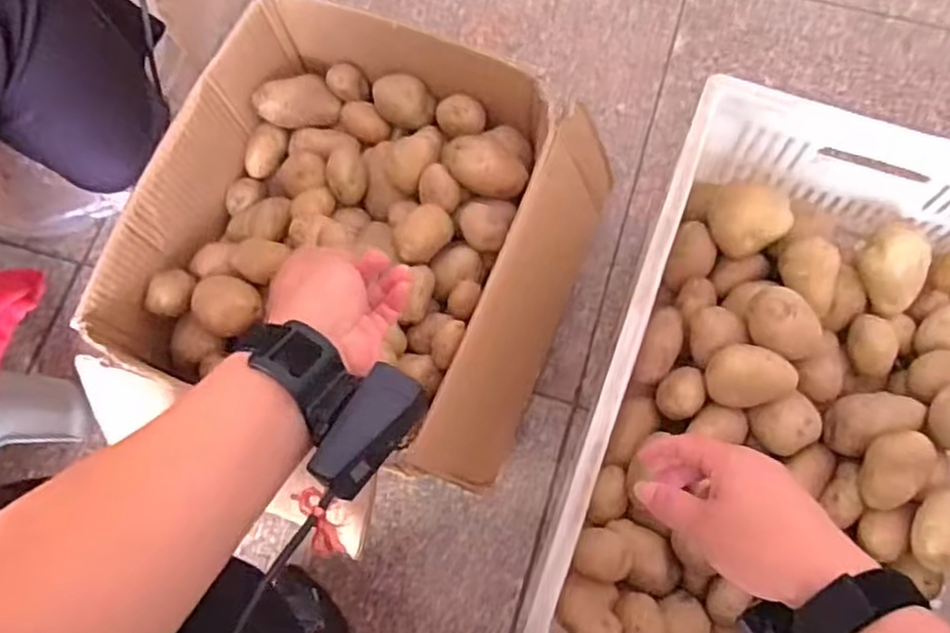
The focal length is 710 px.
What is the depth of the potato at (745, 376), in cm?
56.7
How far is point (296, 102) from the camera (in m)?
0.726
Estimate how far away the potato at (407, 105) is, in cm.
74.4
